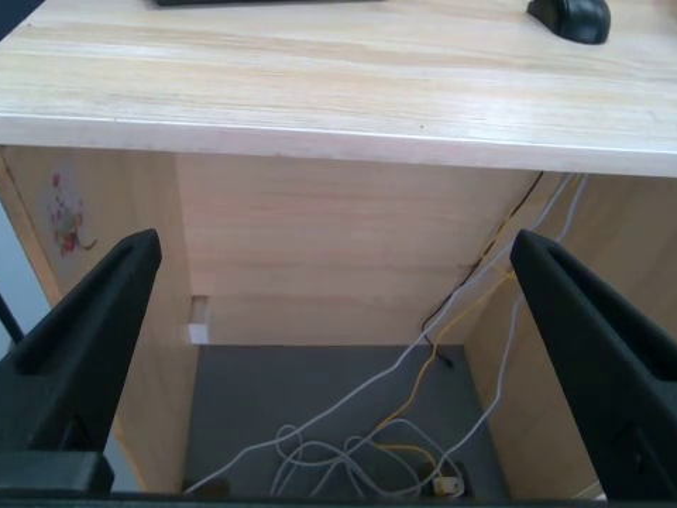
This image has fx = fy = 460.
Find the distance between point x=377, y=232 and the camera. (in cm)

About 94.9 centimeters

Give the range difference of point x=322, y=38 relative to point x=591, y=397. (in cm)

About 25.6 centimeters

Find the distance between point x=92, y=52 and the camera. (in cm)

About 31.4 centimeters

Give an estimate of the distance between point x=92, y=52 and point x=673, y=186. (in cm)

About 76.7 centimeters

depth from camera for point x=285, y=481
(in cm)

About 99.4 centimeters

